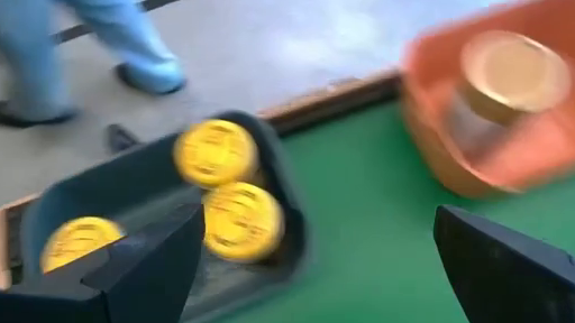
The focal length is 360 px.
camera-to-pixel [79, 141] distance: 1.292 meters
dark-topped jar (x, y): No dark-topped jar in this image
